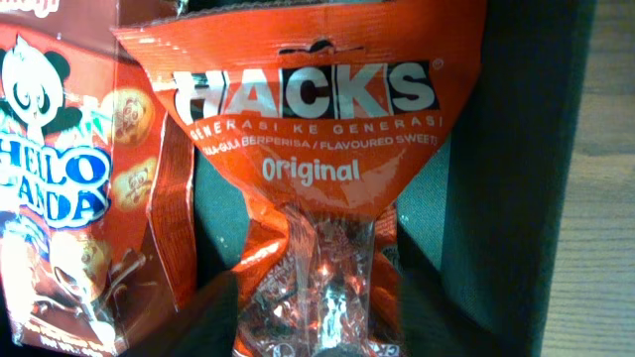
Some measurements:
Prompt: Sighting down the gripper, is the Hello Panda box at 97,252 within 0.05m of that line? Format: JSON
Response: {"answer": false}

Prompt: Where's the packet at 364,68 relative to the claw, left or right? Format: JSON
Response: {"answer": "right"}

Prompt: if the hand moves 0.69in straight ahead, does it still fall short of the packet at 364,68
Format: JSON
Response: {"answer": true}

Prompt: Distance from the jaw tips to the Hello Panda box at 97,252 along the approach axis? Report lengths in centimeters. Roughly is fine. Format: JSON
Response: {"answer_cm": 2}

